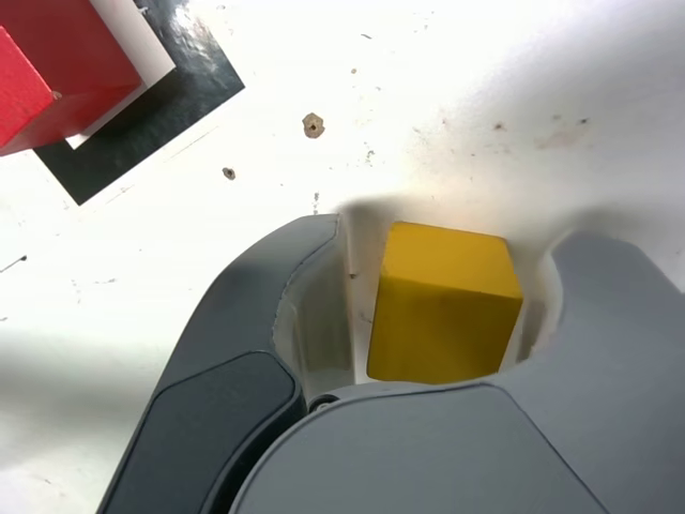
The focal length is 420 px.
Q: Next, the distance between the yellow cube near column 444, row 305 and the spot at pixel column 75, row 386. Measure in centimetres. Roughly is fine.
A: Approx. 24 cm
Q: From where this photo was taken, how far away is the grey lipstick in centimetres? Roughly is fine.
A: Grey lipstick not found
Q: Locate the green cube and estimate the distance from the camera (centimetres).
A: Green cube not found
Q: What distance separates the red cube from the camera in centimetres? Roughly is fine.
A: Approx. 12 cm
